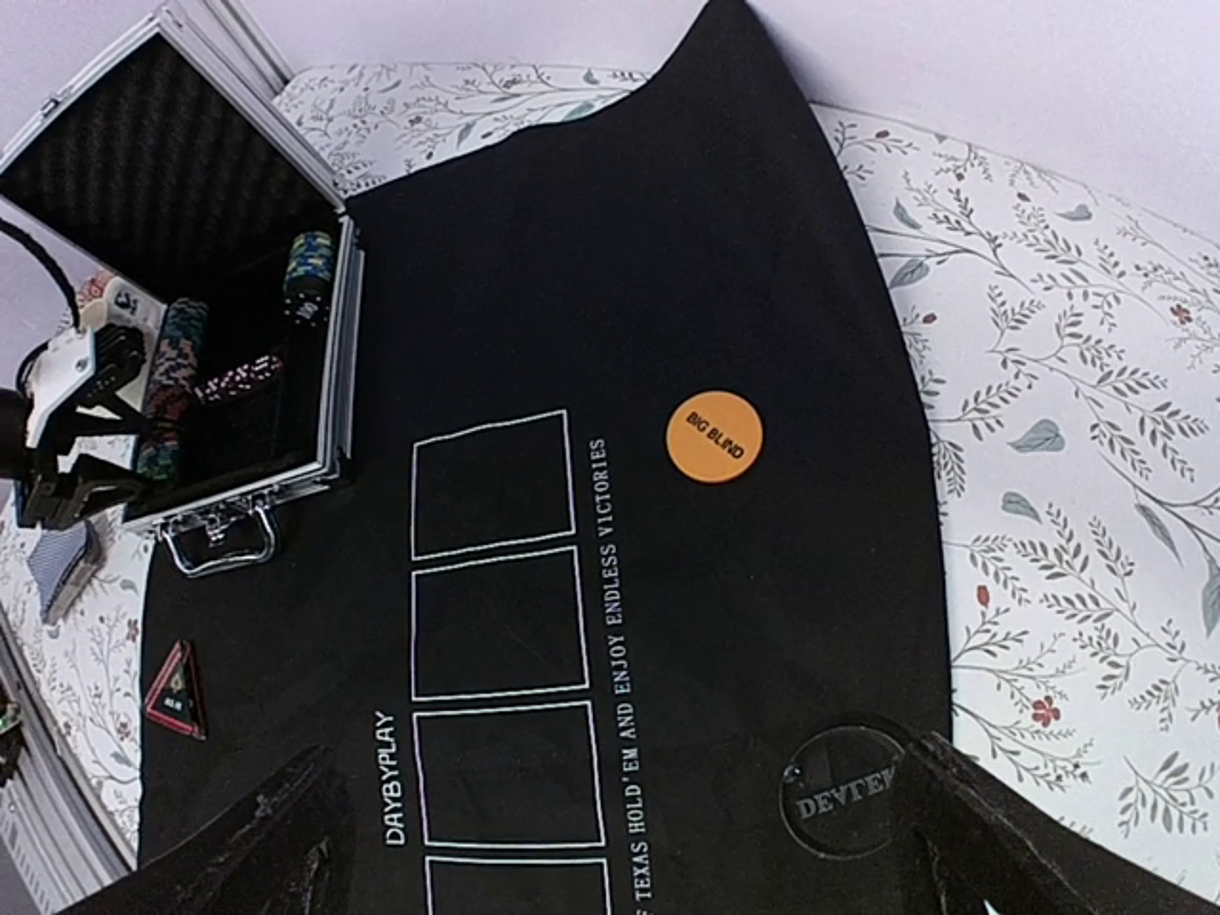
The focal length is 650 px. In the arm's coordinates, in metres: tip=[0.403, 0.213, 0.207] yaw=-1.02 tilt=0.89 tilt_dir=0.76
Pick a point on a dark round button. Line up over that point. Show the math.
Dark round button: at (835, 786)
Spot straight below the gripper: (730, 746)
Error right in the image ≈ 0.045 m
Error up in the image ≈ -0.022 m
Image right, in the arm's axes = (cos(yaw), sin(yaw)) = (cos(-1.02), sin(-1.02)) = (0.523, -0.852)
Image up, in the arm's axes = (-sin(yaw), cos(yaw)) = (0.852, 0.523)
Move = error right · image right + error up · image up = 0.045 · (0.523, -0.852) + (-0.022) · (0.852, 0.523) = (0.005, -0.050) m
New position = tip + move = (0.403, 0.213) + (0.005, -0.050) = (0.408, 0.163) m
Distance to move = √(0.005² + (-0.050)²) = 0.050 m
Already lined up (within 0.02 m)? 0.050 ≥ 0.02, so no
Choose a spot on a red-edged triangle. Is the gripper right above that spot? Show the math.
Red-edged triangle: at (172, 704)
Spot straight below the gripper: (730, 746)
Error right in the image ≈ -0.358 m
Error up in the image ≈ 0.003 m
Image right, in the arm's axes = (cos(yaw), sin(yaw)) = (cos(-1.02), sin(-1.02)) = (0.523, -0.852)
Image up, in the arm's axes = (-sin(yaw), cos(yaw)) = (0.852, 0.523)
Move = error right · image right + error up · image up = -0.358 · (0.523, -0.852) + 0.003 · (0.852, 0.523) = (-0.185, 0.307) m
New position = tip + move = (0.403, 0.213) + (-0.185, 0.307) = (0.218, 0.520) m
Distance to move = √((-0.185)² + 0.307²) = 0.358 m
Lined up (within 0.02 m)? 0.358 ≥ 0.02, so no
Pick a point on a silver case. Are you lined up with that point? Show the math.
Silver case: at (252, 500)
Spot straight below the gripper: (730, 746)
Error right in the image ≈ -0.273 m
Error up in the image ≈ 0.134 m
Image right, in the arm's axes = (cos(yaw), sin(yaw)) = (cos(-1.02), sin(-1.02)) = (0.523, -0.852)
Image up, in the arm's axes = (-sin(yaw), cos(yaw)) = (0.852, 0.523)
Move = error right · image right + error up · image up = -0.273 · (0.523, -0.852) + 0.134 · (0.852, 0.523) = (-0.029, 0.303) m
New position = tip + move = (0.403, 0.213) + (-0.029, 0.303) = (0.374, 0.516) m
Distance to move = √((-0.029)² + 0.303²) = 0.304 m
Lined up (within 0.02 m)? 0.304 ≥ 0.02, so no
